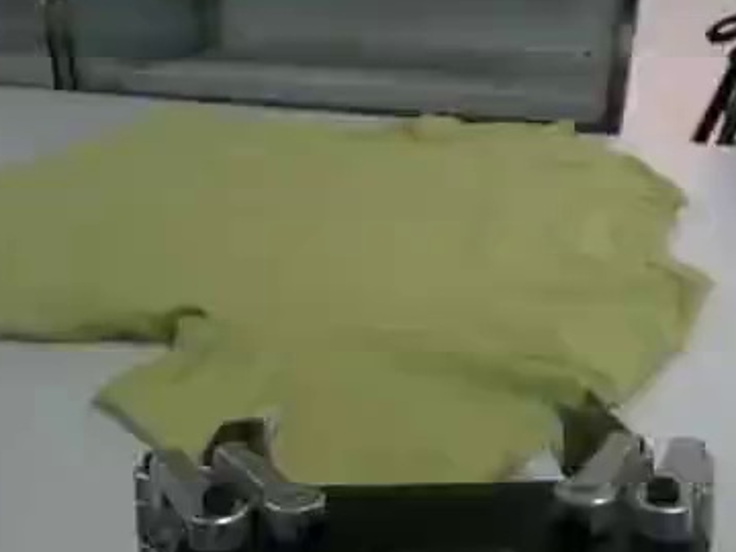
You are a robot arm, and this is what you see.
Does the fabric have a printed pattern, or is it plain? It looks plain, with no visible print, just some creases and folds.
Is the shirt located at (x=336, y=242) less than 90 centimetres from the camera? yep
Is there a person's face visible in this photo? No, there isn't.
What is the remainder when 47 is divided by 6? 5
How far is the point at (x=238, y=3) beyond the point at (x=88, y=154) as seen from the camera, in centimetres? That's about 97.0 centimetres.
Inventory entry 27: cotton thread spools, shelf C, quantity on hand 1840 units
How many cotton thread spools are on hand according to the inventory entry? 1840 units
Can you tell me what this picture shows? A wrinkled yellow-green cloth garment lies spread on a white surface, with a metal gripper in the foreground.
